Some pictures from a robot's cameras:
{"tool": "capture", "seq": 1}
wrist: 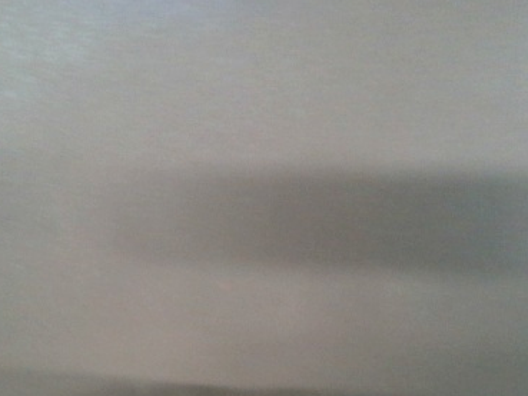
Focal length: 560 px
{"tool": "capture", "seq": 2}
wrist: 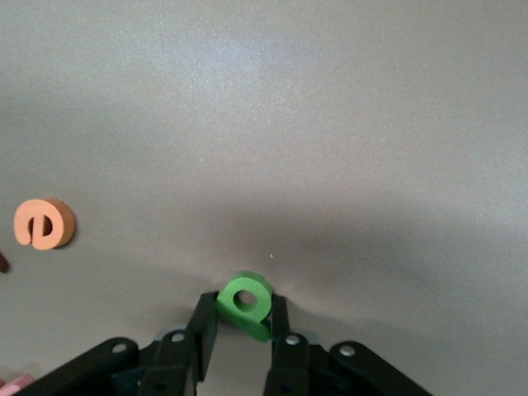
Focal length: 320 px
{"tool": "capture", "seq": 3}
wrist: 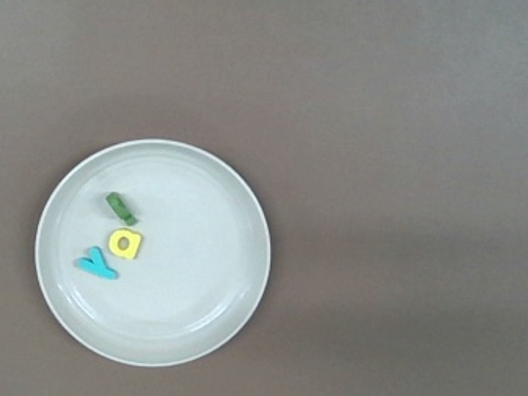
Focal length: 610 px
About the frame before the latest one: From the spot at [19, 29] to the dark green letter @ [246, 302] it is 0.168 metres.
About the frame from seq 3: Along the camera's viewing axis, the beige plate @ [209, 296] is 0.538 metres out.
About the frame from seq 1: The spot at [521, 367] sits 0.187 metres from the camera.
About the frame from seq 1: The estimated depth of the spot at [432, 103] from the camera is 0.175 metres.
